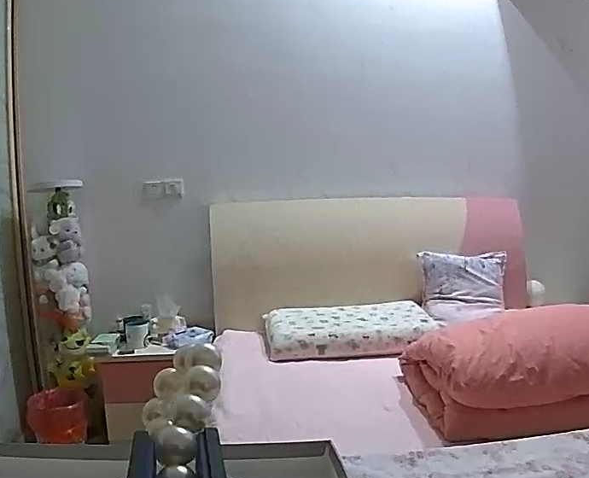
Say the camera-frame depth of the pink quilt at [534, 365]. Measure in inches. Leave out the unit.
44.6

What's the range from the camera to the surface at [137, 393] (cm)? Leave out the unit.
192.7

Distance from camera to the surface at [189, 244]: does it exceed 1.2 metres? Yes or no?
yes

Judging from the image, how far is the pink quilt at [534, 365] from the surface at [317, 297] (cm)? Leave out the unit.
121.9

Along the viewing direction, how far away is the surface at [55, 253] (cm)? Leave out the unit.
202.3

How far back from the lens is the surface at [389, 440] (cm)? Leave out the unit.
118.2

